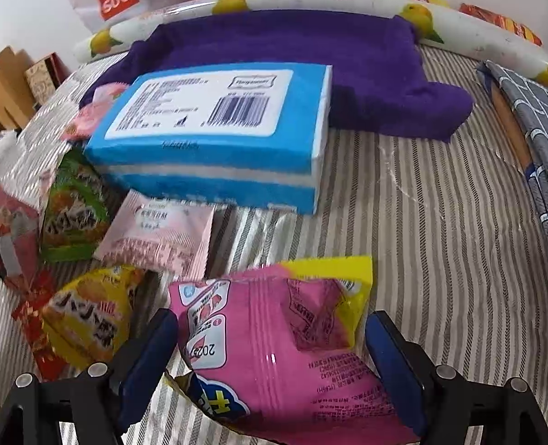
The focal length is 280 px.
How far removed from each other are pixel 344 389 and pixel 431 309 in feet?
0.28

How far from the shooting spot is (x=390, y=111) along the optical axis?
7.23 inches

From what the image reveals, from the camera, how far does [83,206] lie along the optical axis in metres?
0.16

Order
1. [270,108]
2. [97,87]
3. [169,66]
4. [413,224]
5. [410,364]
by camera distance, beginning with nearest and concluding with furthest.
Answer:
1. [410,364]
2. [270,108]
3. [413,224]
4. [97,87]
5. [169,66]

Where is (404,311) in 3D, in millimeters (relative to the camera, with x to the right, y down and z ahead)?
(72, 48, 139)

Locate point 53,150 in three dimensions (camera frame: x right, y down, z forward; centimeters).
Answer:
(-27.4, -9.5, 26.4)

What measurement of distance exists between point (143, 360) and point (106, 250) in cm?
11.2

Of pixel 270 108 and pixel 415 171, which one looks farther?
pixel 415 171

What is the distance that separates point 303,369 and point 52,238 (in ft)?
0.62

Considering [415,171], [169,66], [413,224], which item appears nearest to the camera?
[413,224]

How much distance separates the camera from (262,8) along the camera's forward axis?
0.30 metres

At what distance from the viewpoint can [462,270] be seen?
0.14 meters

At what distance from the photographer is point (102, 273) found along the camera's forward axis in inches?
5.37

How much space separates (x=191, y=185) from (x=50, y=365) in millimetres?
159

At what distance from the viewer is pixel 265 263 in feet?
0.53

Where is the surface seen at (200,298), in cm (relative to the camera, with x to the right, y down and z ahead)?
(-2.9, 2.9, 10.5)

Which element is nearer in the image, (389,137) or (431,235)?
(431,235)

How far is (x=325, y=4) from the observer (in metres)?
0.28

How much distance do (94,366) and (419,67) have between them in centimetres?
30.1

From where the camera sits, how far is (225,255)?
6.57 inches

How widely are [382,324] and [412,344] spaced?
1.6cm

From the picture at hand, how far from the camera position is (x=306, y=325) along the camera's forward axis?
9.8 centimetres

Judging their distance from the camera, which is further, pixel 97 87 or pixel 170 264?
pixel 97 87
